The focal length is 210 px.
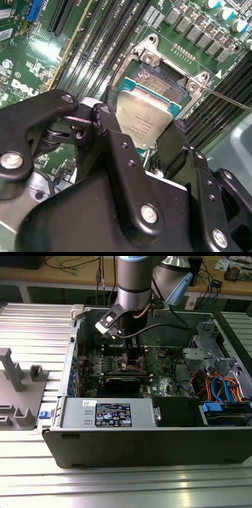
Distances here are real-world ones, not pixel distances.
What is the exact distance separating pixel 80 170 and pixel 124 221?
4.7 centimetres

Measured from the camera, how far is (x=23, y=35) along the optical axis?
0.165 m

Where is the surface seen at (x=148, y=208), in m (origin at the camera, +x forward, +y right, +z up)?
(0.062, 0.007, -0.025)

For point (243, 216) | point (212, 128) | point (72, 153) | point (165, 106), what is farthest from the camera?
point (72, 153)

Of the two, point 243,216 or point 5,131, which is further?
point 243,216

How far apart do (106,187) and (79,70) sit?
13.1 cm

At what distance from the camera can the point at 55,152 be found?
230mm

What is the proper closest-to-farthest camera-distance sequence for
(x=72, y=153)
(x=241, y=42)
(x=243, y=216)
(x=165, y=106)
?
(x=243, y=216), (x=165, y=106), (x=241, y=42), (x=72, y=153)

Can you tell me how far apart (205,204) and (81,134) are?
0.214 ft

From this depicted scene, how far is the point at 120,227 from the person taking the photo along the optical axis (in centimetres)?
6.0

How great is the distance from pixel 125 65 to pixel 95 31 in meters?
0.036

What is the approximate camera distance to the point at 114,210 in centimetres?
6.4

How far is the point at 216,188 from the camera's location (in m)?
0.093

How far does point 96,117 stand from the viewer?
102 millimetres

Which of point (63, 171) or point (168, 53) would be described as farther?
point (63, 171)

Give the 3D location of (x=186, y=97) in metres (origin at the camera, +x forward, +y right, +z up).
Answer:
(0.191, 0.055, 0.026)

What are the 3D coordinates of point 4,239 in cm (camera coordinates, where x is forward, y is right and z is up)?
(5.5, -3.3, -3.0)

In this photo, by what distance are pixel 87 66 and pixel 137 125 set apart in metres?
0.069

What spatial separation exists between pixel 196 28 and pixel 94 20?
77mm

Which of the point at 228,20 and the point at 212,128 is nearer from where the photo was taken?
the point at 228,20

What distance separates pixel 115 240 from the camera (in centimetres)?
5.6

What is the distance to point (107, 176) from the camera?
0.246ft

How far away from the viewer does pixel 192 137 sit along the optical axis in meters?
0.214
